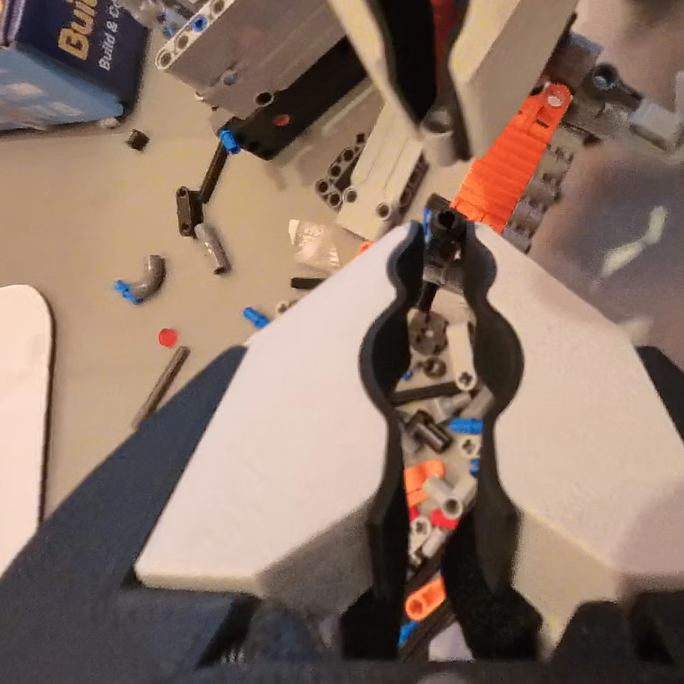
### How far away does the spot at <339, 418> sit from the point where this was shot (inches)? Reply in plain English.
The range from the camera to the spot at <339, 418> is 3.3 inches.

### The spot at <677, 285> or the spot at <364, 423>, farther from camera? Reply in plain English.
Between the spot at <677, 285> and the spot at <364, 423>, the greater distance from the camera belongs to the spot at <677, 285>.

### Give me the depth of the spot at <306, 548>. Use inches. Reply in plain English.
Measured from the camera, the spot at <306, 548> is 2.7 inches away.

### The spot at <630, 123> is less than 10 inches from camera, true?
yes

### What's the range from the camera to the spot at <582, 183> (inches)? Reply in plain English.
Measured from the camera, the spot at <582, 183> is 7.3 inches away.

